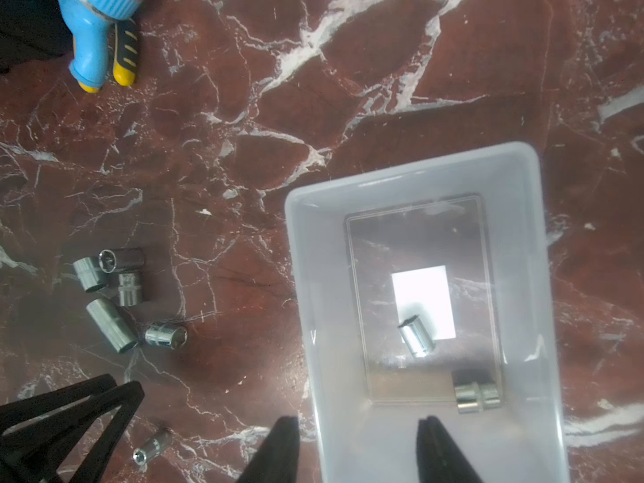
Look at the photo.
Prompt: What lateral and vertical jog brings the TCP onto the line toward the translucent storage box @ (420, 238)?
Response: right 4.2 cm / up 1.2 cm

Prompt: my fingertips and the shiny steel socket @ (116, 260), less than 30 cm apart?
Response: yes

Prompt: How much reach is still needed along the approach axis to get level with the short cylindrical chrome-steel socket @ (102, 310)?
Response: 14.7 cm

